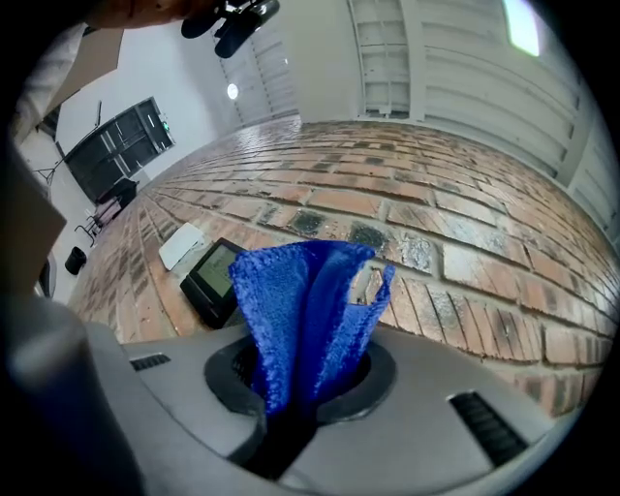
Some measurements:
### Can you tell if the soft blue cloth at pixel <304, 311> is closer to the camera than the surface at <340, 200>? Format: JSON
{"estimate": true}

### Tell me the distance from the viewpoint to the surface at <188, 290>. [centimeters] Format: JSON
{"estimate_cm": 14}

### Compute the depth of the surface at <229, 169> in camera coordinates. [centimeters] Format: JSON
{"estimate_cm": 49}

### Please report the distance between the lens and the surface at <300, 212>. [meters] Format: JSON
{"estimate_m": 0.22}

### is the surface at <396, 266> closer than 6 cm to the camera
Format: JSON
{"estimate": false}

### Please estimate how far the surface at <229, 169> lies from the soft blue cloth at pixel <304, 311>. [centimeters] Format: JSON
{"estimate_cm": 62}

